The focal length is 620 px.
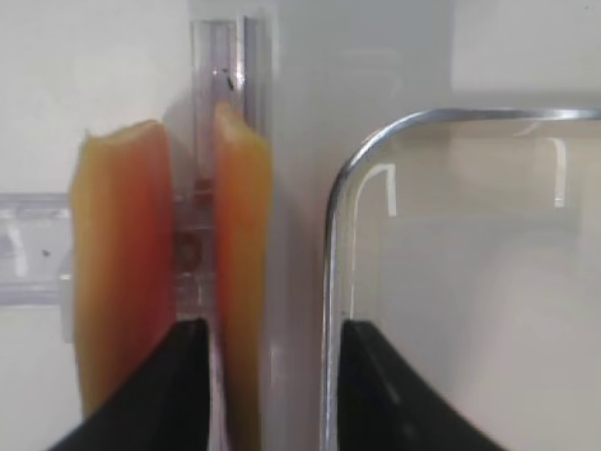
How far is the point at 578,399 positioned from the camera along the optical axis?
222 millimetres

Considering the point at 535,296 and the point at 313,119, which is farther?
the point at 535,296

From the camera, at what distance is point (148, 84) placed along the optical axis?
0.581ft

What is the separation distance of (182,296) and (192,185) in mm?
35

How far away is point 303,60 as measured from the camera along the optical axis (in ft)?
0.589

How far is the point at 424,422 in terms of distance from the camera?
0.273ft

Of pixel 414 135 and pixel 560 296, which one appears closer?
pixel 414 135

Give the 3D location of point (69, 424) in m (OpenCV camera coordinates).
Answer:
(-0.076, 0.065, 0.206)

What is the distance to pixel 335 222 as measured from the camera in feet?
0.633

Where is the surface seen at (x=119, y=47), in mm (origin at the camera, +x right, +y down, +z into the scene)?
(-51, -50, 173)

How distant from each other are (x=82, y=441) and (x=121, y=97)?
0.122 meters

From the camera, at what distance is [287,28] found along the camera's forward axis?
0.177 meters

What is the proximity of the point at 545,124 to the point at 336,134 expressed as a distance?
0.064 metres

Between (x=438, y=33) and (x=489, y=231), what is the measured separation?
2.53 inches

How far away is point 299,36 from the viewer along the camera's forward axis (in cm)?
17.7

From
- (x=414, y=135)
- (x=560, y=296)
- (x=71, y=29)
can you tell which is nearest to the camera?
(x=71, y=29)

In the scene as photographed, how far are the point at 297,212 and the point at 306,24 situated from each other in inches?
2.18

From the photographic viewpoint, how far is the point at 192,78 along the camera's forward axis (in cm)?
17.8

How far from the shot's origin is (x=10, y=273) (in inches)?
7.44

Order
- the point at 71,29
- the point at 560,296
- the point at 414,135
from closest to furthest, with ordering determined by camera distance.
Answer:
the point at 71,29, the point at 414,135, the point at 560,296

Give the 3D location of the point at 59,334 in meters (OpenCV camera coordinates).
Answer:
(-0.076, 0.034, 0.197)

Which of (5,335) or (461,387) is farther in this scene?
(461,387)

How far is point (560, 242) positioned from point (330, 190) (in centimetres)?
7.7
